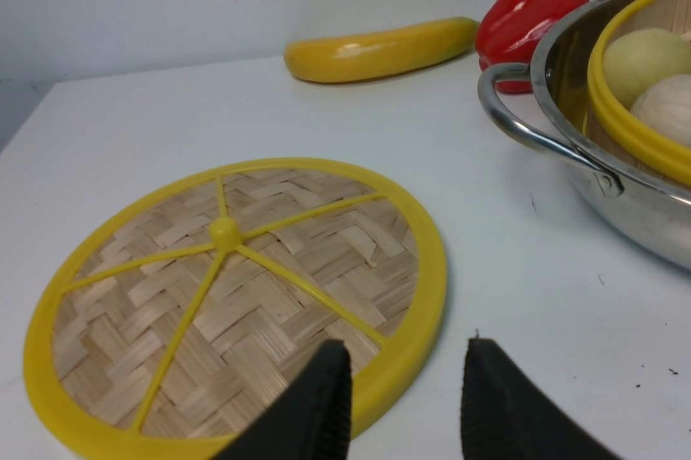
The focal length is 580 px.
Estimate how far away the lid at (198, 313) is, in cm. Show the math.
Actual size ≈ 20.7 cm
Edge pixels: (26, 339), (445, 278)
Apparent size = √((445 − 26)² + (339 − 278)²) = 423 px
Depth = focal length × actual size / apparent size = 580 × 20.7 / 423 = 28.4 cm
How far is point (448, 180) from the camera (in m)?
0.37
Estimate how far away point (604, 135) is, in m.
0.30
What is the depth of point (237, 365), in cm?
25.0
